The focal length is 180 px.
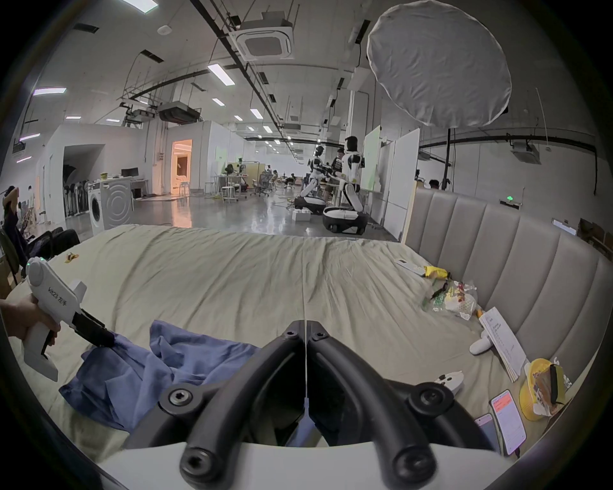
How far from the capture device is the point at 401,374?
24.9cm

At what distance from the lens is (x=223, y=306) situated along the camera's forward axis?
387 mm

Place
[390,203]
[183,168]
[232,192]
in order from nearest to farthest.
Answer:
[390,203] < [232,192] < [183,168]

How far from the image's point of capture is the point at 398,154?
104.74 inches

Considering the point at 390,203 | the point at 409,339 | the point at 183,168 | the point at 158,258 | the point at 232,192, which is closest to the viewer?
the point at 409,339

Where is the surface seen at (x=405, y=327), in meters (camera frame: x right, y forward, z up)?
(0.239, 0.368, -0.198)

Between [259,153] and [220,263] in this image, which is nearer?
[220,263]

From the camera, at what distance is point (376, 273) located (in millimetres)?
619

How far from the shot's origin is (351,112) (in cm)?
482.9

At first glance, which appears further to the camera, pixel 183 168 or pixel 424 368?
pixel 183 168

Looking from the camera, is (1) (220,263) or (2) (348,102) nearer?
(1) (220,263)

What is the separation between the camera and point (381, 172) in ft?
11.59

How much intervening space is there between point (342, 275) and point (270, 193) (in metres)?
6.33

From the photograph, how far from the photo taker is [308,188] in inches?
154.08

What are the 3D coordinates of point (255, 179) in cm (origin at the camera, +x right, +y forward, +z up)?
(-190.5, 633.5, 247.1)

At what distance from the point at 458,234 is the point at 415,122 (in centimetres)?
748.0

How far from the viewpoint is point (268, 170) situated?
20.957ft

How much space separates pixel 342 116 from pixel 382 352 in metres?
7.72

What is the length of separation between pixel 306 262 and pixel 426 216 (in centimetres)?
64.0

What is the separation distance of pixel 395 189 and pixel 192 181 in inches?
267.12

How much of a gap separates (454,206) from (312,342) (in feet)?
2.67

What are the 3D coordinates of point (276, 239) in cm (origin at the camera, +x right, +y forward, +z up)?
(-14.5, 85.4, 2.7)

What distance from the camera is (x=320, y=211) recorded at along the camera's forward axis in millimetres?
3879
